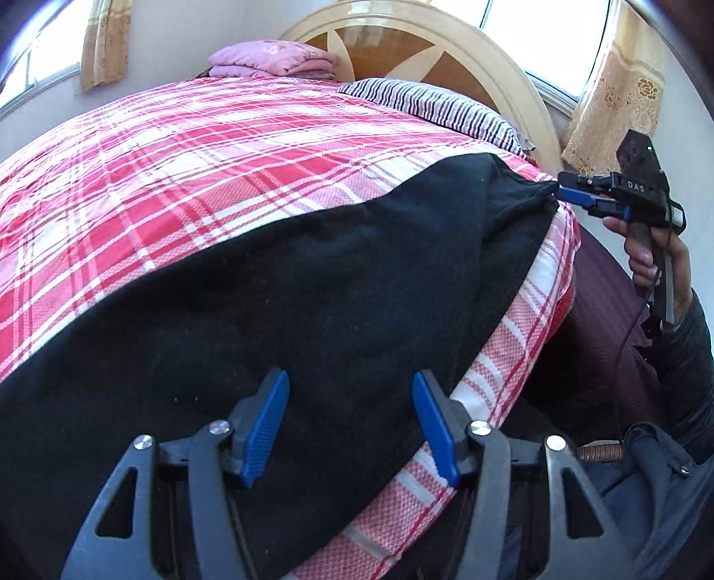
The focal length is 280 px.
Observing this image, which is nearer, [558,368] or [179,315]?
[179,315]

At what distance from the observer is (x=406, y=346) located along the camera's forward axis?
139mm

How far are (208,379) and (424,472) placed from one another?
0.370 ft

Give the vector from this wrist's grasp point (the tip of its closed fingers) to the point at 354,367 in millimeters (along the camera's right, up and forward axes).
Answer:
(3, 4, -2)

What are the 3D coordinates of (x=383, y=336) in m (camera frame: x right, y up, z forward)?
(0.018, -0.017, 0.141)

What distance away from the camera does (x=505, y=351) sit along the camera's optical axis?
160mm

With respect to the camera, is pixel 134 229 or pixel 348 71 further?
pixel 348 71

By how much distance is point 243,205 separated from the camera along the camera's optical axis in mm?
192

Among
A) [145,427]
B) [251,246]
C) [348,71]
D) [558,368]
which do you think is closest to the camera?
[145,427]

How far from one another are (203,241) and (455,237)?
0.592 ft

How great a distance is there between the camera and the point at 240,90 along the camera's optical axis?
0.55 metres

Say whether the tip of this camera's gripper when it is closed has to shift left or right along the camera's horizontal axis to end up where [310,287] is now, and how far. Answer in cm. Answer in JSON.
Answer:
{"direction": "left", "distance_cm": 2.1}

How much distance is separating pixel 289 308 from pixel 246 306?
0.02 m

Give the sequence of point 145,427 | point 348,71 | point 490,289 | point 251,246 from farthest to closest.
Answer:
point 348,71 > point 490,289 > point 251,246 > point 145,427

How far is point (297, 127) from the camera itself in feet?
1.18

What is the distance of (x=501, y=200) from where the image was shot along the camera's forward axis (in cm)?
22.0

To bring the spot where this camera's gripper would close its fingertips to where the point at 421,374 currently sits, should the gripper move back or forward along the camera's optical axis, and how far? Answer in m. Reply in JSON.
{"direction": "back", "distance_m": 0.020}

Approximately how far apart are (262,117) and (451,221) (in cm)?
39.5

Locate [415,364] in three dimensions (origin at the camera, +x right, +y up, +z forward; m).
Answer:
(0.034, -0.030, 0.134)

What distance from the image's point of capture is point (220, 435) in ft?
0.23

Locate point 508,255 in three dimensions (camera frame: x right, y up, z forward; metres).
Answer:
(0.125, 0.039, 0.187)

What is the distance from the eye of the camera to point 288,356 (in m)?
0.12

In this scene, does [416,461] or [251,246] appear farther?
[251,246]

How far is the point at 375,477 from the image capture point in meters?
0.10

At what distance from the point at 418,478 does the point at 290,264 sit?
5.35 inches

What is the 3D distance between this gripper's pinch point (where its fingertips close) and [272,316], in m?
0.05

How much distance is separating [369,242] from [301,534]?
170mm
